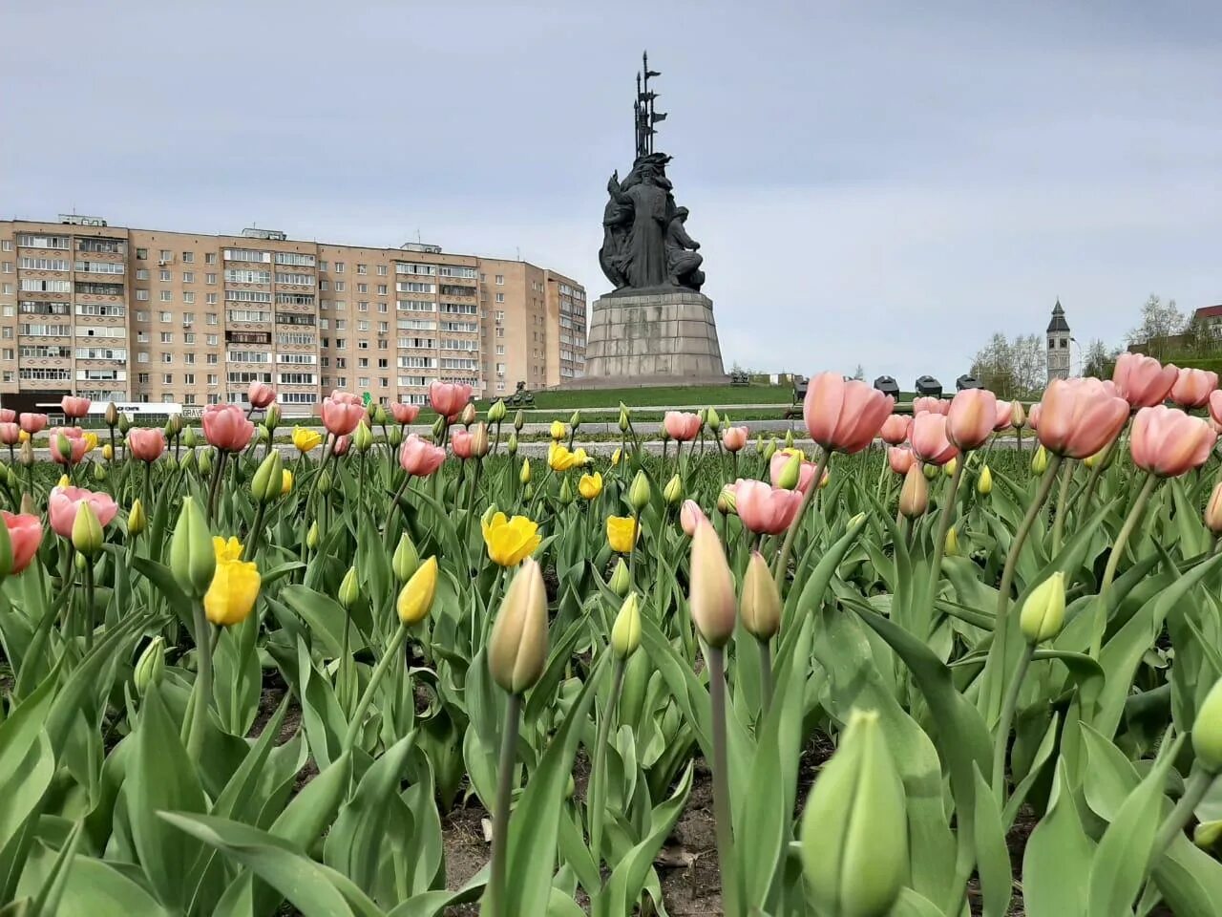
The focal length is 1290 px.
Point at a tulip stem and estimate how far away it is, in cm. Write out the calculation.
Location: (601, 765)
Opposite edges: (594, 865), (616, 655)
Apparent size = √((616 − 594)² + (865 − 655)²) = 211 px
True size ≈ 13.9 cm
Distance from the camera = focal length × true size / apparent size = 1290 × 13.9 / 211 = 85.0 cm
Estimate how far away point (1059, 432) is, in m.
0.887
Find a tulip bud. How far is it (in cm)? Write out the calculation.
Location: (520, 631)
Opposite edges: (511, 693), (532, 559)
Apparent size = √((532 − 511)² + (693 − 559)²) = 136 px
True size ≈ 6.1 cm
Distance from the camera = focal length × true size / apparent size = 1290 × 6.1 / 136 = 57.9 cm
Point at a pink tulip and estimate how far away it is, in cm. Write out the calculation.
Location: (843, 413)
Opposite edges: (804, 404), (885, 419)
Apparent size = √((885 − 804)² + (419 − 404)²) = 82 px
True size ≈ 5.7 cm
Distance from the camera = focal length × true size / apparent size = 1290 × 5.7 / 82 = 89.7 cm
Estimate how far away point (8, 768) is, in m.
0.726
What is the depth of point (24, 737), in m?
0.728
